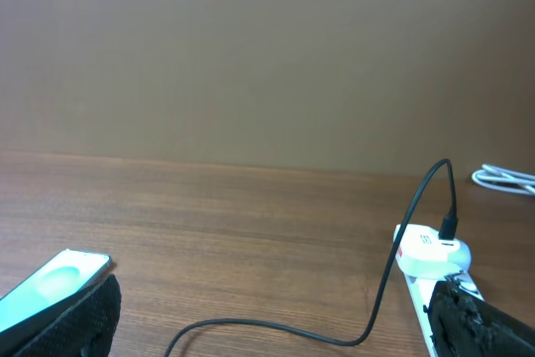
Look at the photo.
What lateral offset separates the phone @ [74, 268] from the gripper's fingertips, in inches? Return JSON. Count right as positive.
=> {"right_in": -8.9}
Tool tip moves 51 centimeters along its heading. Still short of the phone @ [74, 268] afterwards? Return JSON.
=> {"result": false}
